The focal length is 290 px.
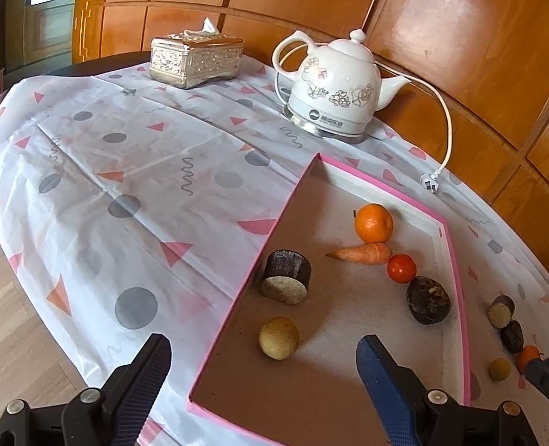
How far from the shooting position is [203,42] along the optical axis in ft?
1.489

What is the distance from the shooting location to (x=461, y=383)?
160mm

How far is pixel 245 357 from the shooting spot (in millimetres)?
162

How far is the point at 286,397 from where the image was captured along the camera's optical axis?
150 millimetres

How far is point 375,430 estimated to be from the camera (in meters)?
0.143

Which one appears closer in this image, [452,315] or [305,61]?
[452,315]

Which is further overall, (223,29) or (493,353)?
(223,29)

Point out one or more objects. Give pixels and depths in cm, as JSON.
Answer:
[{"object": "patterned tablecloth", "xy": [117, 196], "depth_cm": 23.4}, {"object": "dark round fruit", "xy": [428, 299], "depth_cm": 21.5}, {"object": "yellow ball fruit", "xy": [278, 338], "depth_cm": 15.6}, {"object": "pink-rimmed box", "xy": [458, 289], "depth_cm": 23.2}, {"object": "small tomato", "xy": [401, 267], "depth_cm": 23.8}, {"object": "white kettle", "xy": [335, 89], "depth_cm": 40.4}]

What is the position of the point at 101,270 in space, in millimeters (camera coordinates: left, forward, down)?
(127, 180, 32)

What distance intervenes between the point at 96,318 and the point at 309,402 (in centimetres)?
15.5

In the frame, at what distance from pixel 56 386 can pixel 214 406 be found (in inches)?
24.49

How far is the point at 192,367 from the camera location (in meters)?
0.151

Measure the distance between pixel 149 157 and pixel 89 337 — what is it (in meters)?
0.204

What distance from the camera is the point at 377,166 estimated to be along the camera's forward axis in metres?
0.399

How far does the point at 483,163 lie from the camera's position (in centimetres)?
44.5

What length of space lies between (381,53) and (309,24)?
17.3cm

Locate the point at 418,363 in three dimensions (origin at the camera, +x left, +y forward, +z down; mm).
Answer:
(-120, 191, 110)

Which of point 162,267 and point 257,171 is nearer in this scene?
point 162,267
